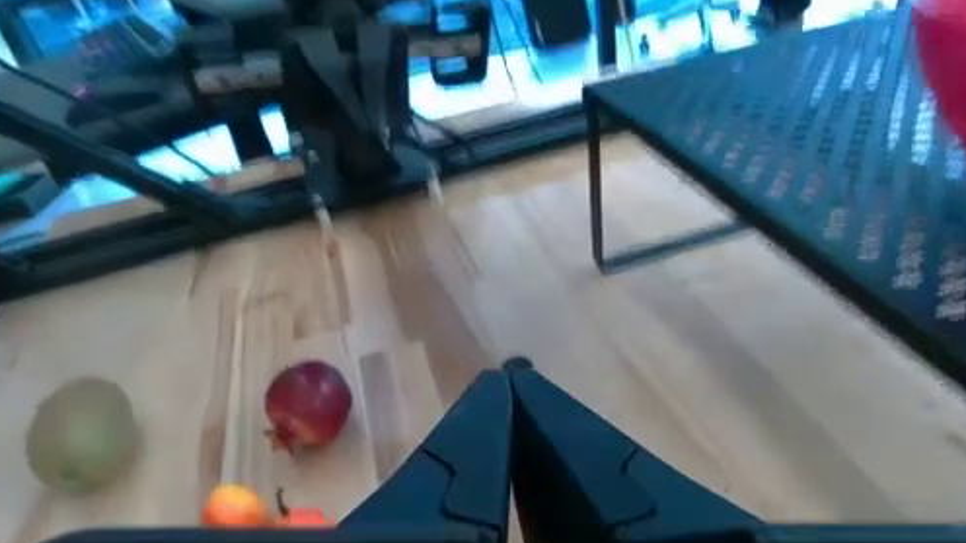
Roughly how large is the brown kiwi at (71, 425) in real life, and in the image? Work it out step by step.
Real span: about 6.0 cm
Edge pixels: (45, 399), (120, 474)
Span in the image = sqrt((120 - 45)^2 + (474 - 399)^2) = 106 px
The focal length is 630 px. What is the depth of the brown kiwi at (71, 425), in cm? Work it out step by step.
Distance = focal length * real span / span in the image = 630 * 6.0 / 106 = 35.7 cm
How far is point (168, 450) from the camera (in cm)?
38.4
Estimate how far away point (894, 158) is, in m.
0.250
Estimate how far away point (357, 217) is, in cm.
59.0
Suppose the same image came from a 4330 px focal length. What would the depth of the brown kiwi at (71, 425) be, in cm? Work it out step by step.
Distance = focal length * real span / span in the image = 4330 * 6.0 / 106 = 245.1 cm
